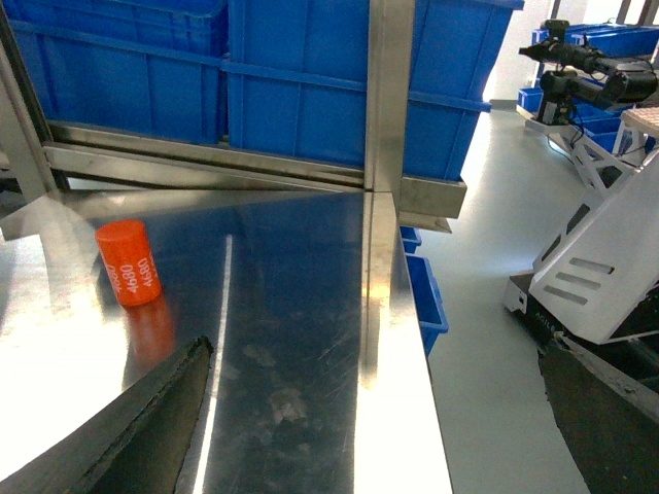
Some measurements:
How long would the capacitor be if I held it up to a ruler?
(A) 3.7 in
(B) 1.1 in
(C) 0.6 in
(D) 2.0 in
(A)
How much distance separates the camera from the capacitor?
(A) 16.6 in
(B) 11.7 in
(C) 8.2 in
(A)
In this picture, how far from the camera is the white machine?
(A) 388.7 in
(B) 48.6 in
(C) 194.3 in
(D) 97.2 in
(B)
